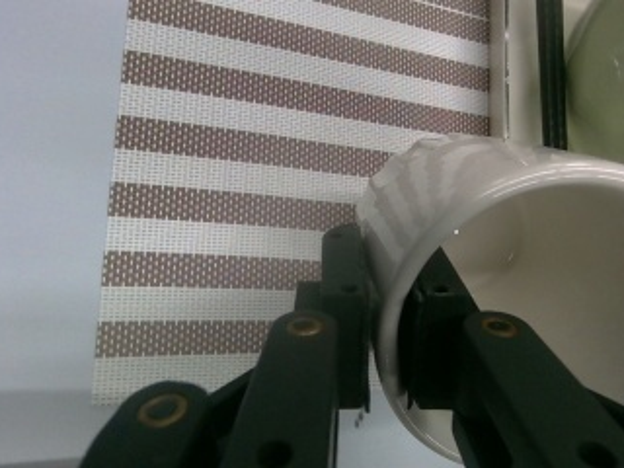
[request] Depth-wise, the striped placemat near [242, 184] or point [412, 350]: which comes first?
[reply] point [412, 350]
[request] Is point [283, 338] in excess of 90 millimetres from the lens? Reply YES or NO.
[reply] NO
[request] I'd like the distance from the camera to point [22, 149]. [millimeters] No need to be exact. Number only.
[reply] 136
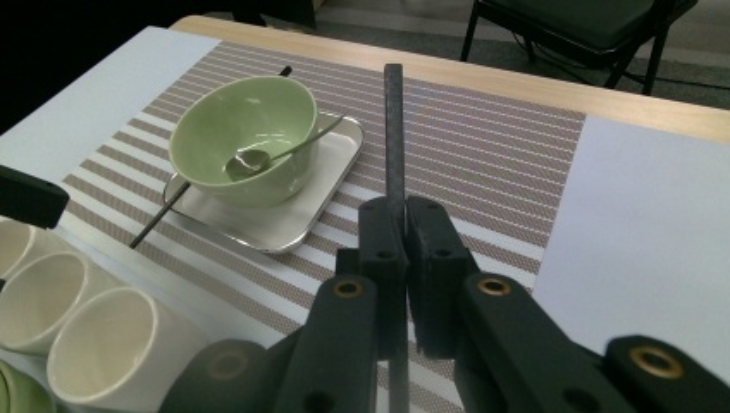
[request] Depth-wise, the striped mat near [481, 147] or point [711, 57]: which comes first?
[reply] striped mat near [481, 147]
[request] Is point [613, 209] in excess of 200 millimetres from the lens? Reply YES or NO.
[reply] YES
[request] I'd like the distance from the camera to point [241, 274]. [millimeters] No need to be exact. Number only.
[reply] 294
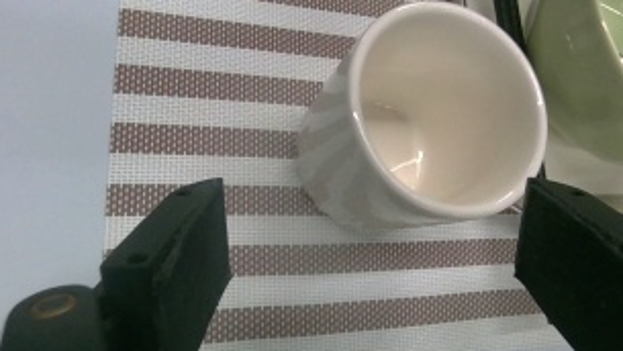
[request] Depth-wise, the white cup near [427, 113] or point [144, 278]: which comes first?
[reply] point [144, 278]
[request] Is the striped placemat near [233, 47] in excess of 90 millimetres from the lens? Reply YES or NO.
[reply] YES
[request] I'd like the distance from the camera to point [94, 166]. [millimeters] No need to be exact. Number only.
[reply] 159
